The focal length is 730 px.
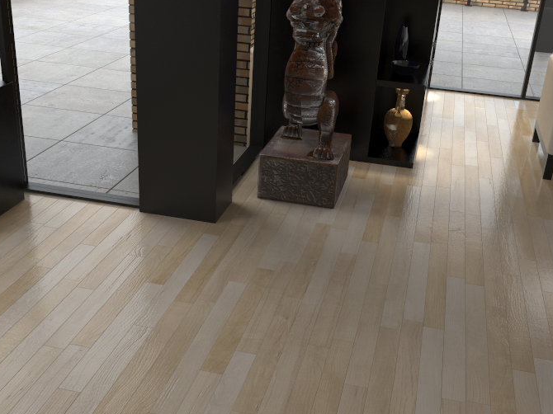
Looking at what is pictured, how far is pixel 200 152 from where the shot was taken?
4.25 metres

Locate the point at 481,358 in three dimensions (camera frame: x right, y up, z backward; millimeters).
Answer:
(924, -683, -3250)

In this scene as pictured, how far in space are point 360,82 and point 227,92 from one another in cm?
143

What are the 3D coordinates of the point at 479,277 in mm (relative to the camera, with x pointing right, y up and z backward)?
(1112, -386, -3958)

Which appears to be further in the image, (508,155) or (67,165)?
(508,155)

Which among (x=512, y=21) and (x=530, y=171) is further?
(x=512, y=21)

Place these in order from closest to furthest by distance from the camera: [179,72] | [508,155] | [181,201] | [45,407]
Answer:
[45,407], [179,72], [181,201], [508,155]

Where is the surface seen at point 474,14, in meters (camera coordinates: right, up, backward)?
(2.01, 1.96, -7.47)

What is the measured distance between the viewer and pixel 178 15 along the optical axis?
397 cm

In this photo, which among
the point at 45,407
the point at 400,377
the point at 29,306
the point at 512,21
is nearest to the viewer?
the point at 45,407

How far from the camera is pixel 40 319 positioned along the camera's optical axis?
11.0ft

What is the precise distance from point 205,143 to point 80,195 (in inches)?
38.4

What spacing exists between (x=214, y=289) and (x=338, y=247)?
34.1 inches

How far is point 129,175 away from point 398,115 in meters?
2.23

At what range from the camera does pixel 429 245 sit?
4295mm

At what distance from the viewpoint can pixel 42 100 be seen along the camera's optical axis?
176 inches

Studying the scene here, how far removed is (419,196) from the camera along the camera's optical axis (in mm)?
4986

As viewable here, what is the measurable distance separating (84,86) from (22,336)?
173cm

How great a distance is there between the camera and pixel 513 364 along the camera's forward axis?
3.22 m

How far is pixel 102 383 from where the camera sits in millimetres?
2934

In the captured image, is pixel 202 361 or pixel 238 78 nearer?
pixel 202 361

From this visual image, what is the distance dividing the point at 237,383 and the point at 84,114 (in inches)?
85.7

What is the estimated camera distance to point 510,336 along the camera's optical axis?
3.43 meters
